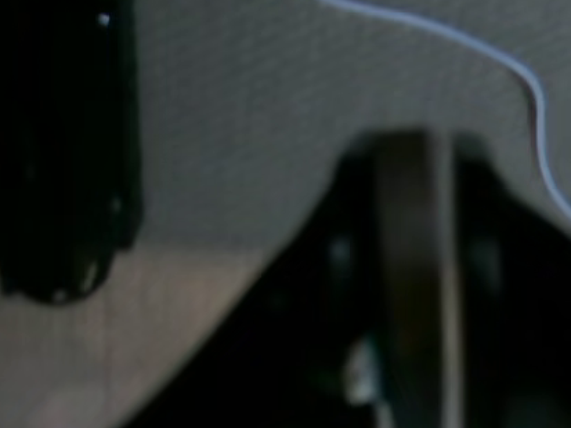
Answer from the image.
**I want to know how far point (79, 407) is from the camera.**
Its depth is about 786 millimetres.

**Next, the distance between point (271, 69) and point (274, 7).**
They're about 48 millimetres apart.

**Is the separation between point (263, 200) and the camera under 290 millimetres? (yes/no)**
No.

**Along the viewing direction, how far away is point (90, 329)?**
737 millimetres from the camera.

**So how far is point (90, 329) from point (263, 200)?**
I'd say 209 millimetres.

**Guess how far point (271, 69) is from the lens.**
607 millimetres.

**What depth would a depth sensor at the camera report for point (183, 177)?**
The camera is 652 millimetres from point (183, 177).

